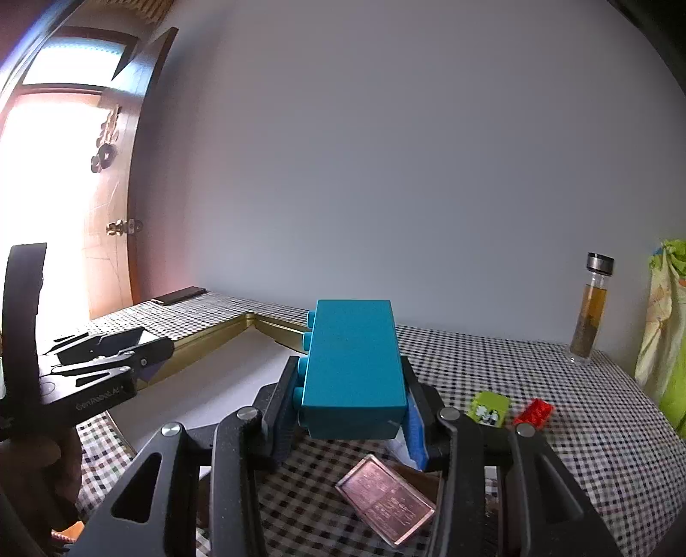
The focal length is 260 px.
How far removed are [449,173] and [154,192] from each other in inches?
40.00

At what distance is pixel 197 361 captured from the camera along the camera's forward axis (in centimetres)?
32.3

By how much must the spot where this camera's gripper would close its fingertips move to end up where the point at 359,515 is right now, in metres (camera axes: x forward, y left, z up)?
(0.009, -0.008, -0.121)

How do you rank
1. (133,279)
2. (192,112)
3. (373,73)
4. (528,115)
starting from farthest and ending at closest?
(133,279) > (192,112) > (373,73) > (528,115)

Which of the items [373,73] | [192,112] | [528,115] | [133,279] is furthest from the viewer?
[133,279]

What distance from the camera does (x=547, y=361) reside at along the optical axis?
0.379m

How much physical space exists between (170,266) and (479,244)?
96.2 cm

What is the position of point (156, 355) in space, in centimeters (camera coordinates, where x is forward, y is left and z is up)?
(16.3, 14.9, -4.8)

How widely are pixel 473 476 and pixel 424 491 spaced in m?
0.157

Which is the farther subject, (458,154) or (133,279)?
(133,279)

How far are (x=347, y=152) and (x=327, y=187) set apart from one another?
91 millimetres

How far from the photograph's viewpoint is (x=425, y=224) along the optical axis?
0.504 metres

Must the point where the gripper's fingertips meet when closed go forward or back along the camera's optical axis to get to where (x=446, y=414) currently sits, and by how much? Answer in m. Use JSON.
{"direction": "back", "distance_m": 0.055}

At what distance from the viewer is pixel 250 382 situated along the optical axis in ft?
0.996

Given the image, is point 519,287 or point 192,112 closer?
point 519,287

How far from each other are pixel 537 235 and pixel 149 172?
1288 millimetres

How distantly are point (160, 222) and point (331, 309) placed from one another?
38.67 inches

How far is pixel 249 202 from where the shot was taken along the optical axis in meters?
0.634

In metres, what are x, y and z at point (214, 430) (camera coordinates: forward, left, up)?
(0.068, 0.042, -0.043)

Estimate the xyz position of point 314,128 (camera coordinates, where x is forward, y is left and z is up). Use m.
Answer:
(0.532, 0.074, 0.395)

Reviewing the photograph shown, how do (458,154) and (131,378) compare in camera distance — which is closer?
(131,378)

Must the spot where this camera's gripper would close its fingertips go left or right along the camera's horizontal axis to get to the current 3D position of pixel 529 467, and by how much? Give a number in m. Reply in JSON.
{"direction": "right", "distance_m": 0.048}

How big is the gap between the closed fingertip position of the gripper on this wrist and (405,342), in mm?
359

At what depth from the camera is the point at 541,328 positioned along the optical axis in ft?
1.496

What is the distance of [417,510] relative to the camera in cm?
12.7

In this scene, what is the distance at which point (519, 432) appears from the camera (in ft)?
0.198

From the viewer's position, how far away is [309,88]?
50.9 centimetres
